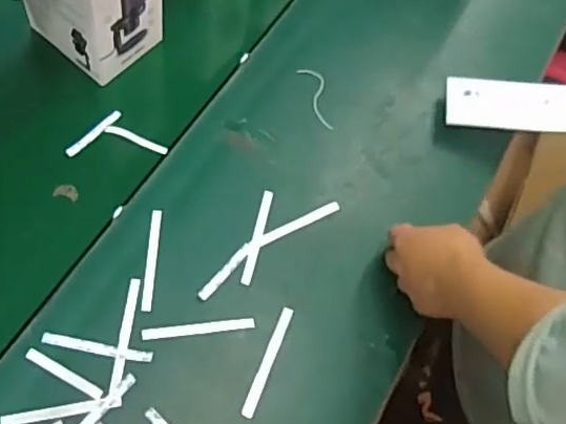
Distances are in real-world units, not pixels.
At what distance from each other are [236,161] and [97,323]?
0.249 metres

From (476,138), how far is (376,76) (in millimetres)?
149

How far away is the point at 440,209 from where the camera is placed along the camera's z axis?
2.599 ft

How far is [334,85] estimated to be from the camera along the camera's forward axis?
82.4cm

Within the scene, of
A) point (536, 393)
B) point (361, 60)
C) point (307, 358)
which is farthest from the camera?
point (361, 60)

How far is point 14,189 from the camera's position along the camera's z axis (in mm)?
687

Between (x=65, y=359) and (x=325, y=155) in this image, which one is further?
(x=325, y=155)

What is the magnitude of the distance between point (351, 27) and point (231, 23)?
21.3 cm

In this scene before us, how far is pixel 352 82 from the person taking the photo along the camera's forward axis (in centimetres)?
83.2

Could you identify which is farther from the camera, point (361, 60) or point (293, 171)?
point (361, 60)

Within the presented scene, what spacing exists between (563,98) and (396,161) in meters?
0.219

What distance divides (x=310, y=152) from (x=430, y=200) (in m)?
0.153

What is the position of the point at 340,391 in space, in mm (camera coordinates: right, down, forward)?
(55, 181, 685)

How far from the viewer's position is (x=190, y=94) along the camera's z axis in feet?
3.084

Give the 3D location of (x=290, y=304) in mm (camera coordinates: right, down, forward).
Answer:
(5, 97, 695)

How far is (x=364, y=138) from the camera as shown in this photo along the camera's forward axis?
31.57 inches

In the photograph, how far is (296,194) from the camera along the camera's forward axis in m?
0.752

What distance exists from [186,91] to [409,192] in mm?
367

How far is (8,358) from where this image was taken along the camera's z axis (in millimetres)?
625

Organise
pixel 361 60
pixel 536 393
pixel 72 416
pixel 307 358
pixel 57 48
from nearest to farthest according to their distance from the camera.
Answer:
1. pixel 536 393
2. pixel 72 416
3. pixel 307 358
4. pixel 57 48
5. pixel 361 60

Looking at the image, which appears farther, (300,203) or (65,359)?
(300,203)

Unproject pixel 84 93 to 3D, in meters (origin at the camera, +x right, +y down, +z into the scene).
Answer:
(-0.256, -0.153, 0.761)

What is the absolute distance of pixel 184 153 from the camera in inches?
29.21
